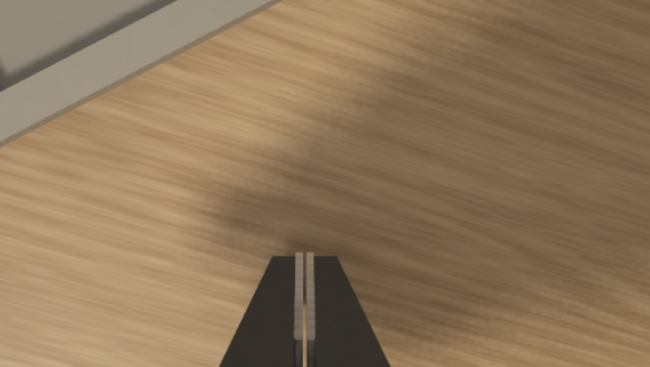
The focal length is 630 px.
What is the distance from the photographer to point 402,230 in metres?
0.140

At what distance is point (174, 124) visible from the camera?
13.0cm

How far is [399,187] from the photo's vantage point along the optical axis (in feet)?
0.455

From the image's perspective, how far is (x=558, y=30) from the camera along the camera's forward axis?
138 millimetres

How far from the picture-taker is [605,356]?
152 mm

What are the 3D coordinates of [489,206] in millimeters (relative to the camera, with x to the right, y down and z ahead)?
(36, 5, 142)

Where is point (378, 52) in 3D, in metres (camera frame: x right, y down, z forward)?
(0.011, -0.028, 0.133)

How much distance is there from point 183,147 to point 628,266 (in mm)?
104

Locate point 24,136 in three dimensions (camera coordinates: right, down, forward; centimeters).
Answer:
(-6.1, -1.0, 12.7)

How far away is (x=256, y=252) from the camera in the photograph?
5.39 inches

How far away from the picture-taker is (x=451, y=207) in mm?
141

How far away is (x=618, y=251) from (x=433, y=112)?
0.178 ft

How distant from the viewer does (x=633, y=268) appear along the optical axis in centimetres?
14.9

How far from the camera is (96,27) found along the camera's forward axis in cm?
12.2
